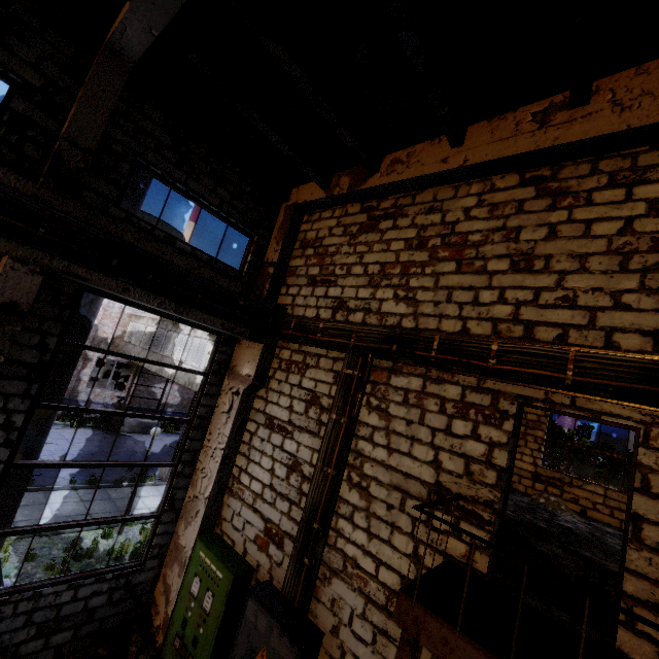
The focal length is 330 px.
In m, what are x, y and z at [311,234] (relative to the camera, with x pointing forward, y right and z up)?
(8.16, -0.45, 2.36)

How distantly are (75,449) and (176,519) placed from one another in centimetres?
1317

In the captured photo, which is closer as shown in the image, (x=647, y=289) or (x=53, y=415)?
(x=647, y=289)

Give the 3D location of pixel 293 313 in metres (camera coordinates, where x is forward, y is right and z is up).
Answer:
(7.66, -0.83, 0.37)

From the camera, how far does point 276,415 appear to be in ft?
23.0

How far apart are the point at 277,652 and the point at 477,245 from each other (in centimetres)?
690

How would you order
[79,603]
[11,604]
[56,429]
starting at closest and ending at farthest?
1. [11,604]
2. [79,603]
3. [56,429]

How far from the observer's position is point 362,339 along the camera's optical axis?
241 inches

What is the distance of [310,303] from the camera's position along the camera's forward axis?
742cm

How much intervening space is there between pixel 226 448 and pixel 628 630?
6504 mm

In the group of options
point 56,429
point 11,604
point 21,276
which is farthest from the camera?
point 56,429

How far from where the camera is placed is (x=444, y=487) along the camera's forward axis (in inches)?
181

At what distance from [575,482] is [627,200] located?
33.5 ft

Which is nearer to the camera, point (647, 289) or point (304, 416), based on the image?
point (647, 289)

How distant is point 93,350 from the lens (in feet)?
19.2

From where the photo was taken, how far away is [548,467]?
37.3 ft

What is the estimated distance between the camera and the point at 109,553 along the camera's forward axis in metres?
9.59

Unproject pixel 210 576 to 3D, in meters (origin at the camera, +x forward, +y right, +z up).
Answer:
(6.04, -2.18, -4.52)

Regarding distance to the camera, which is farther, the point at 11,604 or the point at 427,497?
the point at 11,604

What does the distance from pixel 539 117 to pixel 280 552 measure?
27.2 ft

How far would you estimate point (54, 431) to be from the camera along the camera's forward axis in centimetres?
1797

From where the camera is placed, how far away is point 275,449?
6742 mm

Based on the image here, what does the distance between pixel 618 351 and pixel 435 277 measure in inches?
105
